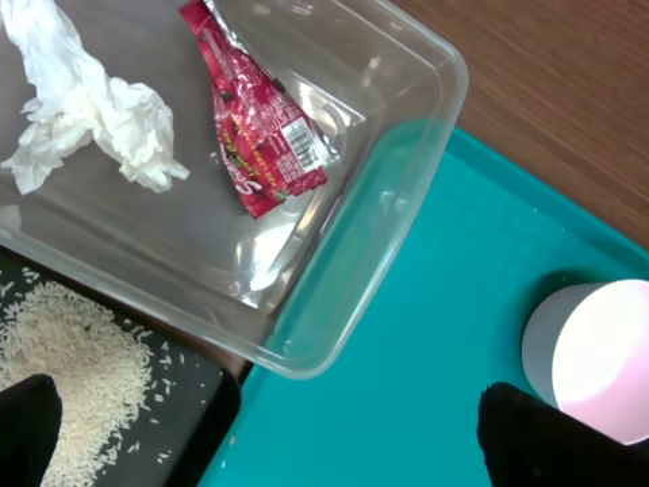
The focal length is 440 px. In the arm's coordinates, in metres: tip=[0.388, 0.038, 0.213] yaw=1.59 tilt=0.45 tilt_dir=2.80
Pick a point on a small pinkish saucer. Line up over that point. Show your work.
Small pinkish saucer: pixel (609, 359)
Where the gripper would land: (216, 280)
Offset right in the image ≈ 0.314 m
Offset up in the image ≈ -0.064 m
Image right, in the arm's axes = (cos(yaw), sin(yaw)) = (cos(1.59), sin(1.59)) = (-0.019, 1.000)
Image up, in the arm's axes = (-sin(yaw), cos(yaw)) = (-1.000, -0.019)
Move = offset right × image right + offset up × image up = 0.314 × (-0.019, 1.000) + (-0.064) × (-1.000, -0.019) = (0.058, 0.315) m
Goal = tip + move = (0.388, 0.038) + (0.058, 0.315) = (0.446, 0.353) m
Distance to move = √(0.058² + 0.315²) = 0.320 m
Lined up to begin with (within 0.02 m)? 0.320 ≥ 0.02, so no
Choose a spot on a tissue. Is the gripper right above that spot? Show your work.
Tissue: pixel (88, 115)
Where the gripper would land: (216, 280)
Offset right in the image ≈ -0.075 m
Offset up in the image ≈ 0.099 m
Image right, in the arm's axes = (cos(yaw), sin(yaw)) = (cos(1.59), sin(1.59)) = (-0.019, 1.000)
Image up, in the arm's axes = (-sin(yaw), cos(yaw)) = (-1.000, -0.019)
Move = offset right × image right + offset up × image up = -0.075 × (-0.019, 1.000) + 0.099 × (-1.000, -0.019) = (-0.098, -0.077) m
Goal = tip + move = (0.388, 0.038) + (-0.098, -0.077) = (0.290, -0.039) m
Distance to move = √((-0.098)² + (-0.077)²) = 0.125 m
Lined up (within 0.02 m)? 0.125 ≥ 0.02, so no
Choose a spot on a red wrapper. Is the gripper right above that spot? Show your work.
Red wrapper: pixel (264, 129)
Where the gripper would land: (216, 280)
Offset right in the image ≈ 0.027 m
Offset up in the image ≈ 0.101 m
Image right, in the arm's axes = (cos(yaw), sin(yaw)) = (cos(1.59), sin(1.59)) = (-0.019, 1.000)
Image up, in the arm's axes = (-sin(yaw), cos(yaw)) = (-1.000, -0.019)
Move = offset right × image right + offset up × image up = 0.027 × (-0.019, 1.000) + 0.101 × (-1.000, -0.019) = (-0.102, 0.025) m
Goal = tip + move = (0.388, 0.038) + (-0.102, 0.025) = (0.286, 0.063) m
Distance to move = √((-0.102)² + 0.025²) = 0.105 m
Lined up (within 0.02 m)? 0.105 ≥ 0.02, so no
